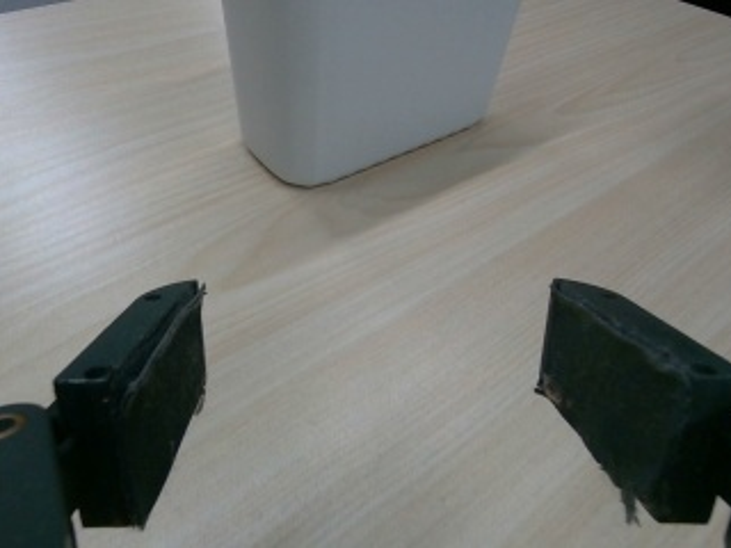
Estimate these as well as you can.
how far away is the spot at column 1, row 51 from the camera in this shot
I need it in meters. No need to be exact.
0.33 meters
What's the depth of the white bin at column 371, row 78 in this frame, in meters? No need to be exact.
0.22 meters
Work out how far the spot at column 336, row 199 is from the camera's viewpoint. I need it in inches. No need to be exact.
10 inches
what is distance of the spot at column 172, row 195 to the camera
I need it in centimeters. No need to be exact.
24 centimeters
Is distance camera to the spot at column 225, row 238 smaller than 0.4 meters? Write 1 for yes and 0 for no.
1
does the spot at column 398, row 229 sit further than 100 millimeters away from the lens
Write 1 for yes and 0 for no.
1
